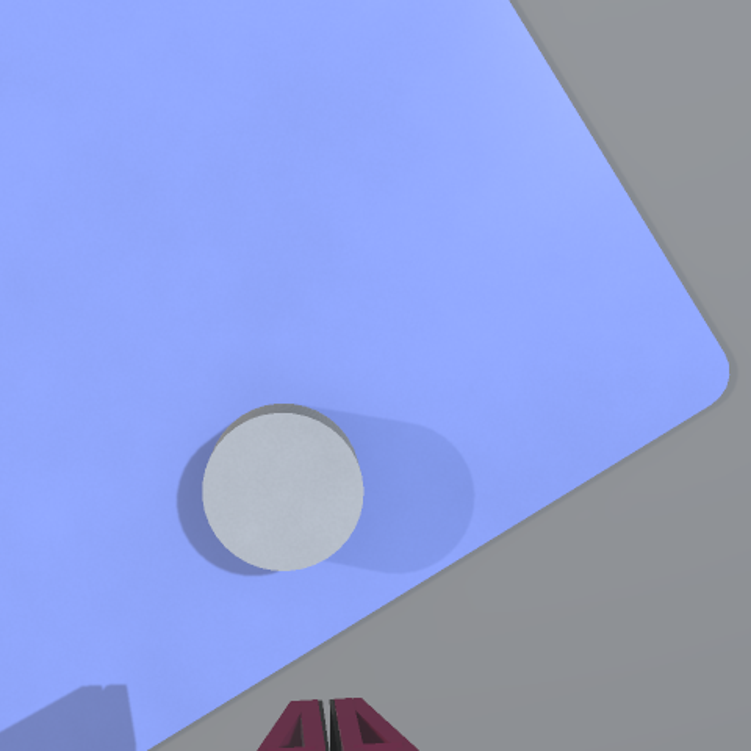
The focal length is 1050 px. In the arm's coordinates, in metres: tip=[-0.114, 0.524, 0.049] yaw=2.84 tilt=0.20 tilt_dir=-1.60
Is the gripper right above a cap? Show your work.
Cap: at (282, 487)
Where the gripper would land: (316, 552)
Error right in the picture ≈ -0.007 m
Error up in the picture ≈ 0.021 m
Picture right, in the arm's axes = (cos(yaw), sin(yaw)) = (cos(2.84), sin(2.84)) = (-0.955, 0.297)
Picture up, in the arm's axes = (-sin(yaw), cos(yaw)) = (-0.297, -0.955)
Move = error right × picture right + error up × picture up = -0.007 × (-0.955, 0.297) + 0.021 × (-0.297, -0.955) = (0.000, -0.022) m
New position = tip + move = (-0.114, 0.524) + (0.000, -0.022) = (-0.114, 0.502) m
Distance to move = √(0.000² + (-0.022)²) = 0.022 m
Lined up (within 0.02 m)? 0.022 ≥ 0.02, so no
